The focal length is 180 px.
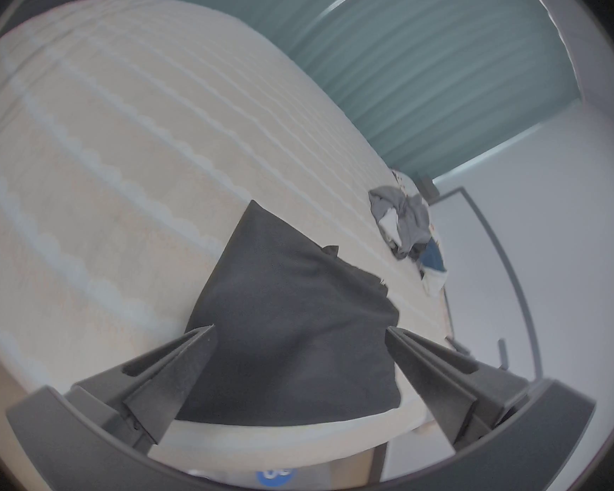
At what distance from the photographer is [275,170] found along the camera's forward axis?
0.833ft

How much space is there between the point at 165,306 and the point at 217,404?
8.0cm

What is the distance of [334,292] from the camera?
0.213 meters

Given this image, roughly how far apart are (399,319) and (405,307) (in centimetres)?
6.9

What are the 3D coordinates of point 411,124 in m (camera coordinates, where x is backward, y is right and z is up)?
(-1.214, 0.867, 0.990)

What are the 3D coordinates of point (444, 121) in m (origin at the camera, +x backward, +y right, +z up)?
(-1.099, 1.136, 1.008)

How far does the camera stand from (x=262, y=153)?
249mm

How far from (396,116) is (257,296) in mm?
1686

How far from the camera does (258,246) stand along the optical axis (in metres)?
0.171

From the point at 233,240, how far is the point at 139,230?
80 mm

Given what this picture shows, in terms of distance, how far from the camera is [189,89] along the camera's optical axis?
0.183 m

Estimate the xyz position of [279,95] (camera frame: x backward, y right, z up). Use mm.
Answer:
(-385, -68, 387)

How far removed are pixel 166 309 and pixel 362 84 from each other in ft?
5.458

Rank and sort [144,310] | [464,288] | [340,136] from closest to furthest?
[144,310], [340,136], [464,288]

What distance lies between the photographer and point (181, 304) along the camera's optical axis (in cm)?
11.6

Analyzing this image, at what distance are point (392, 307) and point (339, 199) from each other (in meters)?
0.235

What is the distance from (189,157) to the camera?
16.0cm

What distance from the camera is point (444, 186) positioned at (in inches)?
53.80

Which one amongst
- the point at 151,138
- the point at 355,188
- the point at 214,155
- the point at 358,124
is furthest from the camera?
the point at 358,124

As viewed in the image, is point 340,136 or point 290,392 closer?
point 290,392

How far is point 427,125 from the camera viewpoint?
3.874 feet

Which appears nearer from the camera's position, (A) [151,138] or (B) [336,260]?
(A) [151,138]

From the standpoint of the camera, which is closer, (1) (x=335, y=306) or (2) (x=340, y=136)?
(1) (x=335, y=306)
